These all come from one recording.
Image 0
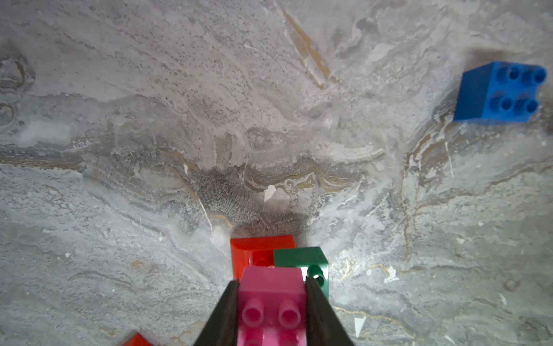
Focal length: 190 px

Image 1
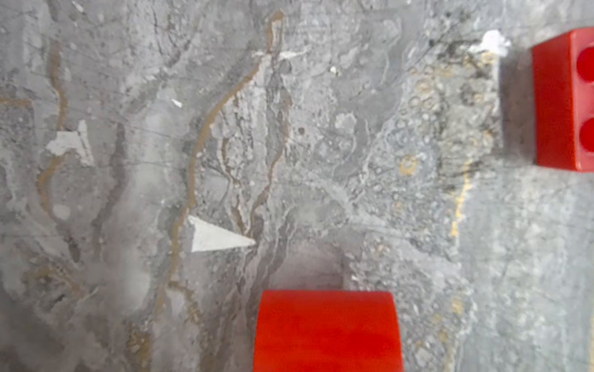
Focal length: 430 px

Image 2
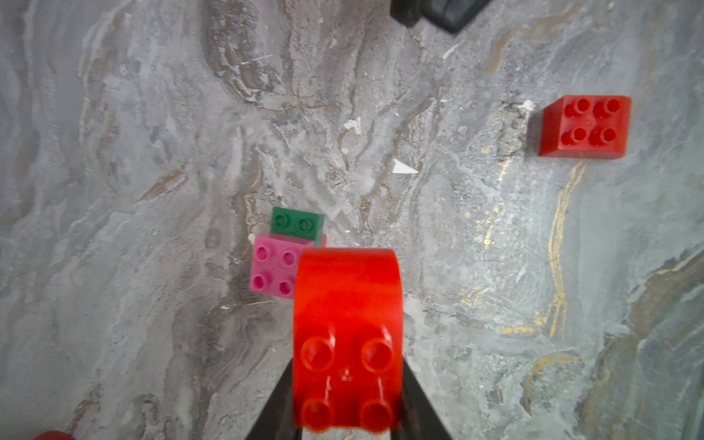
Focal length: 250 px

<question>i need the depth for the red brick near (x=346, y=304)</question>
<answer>Approximately 7.1 cm.</answer>
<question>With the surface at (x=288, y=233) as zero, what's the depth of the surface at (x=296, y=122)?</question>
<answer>Approximately 3.4 cm.</answer>
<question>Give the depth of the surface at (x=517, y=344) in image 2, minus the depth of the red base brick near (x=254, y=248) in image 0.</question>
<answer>5.2 cm.</answer>
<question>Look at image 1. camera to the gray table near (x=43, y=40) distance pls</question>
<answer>Approximately 12.2 cm.</answer>
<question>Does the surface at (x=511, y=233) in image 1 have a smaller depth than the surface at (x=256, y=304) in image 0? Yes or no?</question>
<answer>No.</answer>
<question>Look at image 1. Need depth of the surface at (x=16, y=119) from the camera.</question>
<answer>Approximately 12.5 cm.</answer>
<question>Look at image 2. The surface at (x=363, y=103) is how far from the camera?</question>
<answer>Approximately 18.7 cm.</answer>
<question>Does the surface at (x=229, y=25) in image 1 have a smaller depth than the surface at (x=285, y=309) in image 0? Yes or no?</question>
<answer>No.</answer>
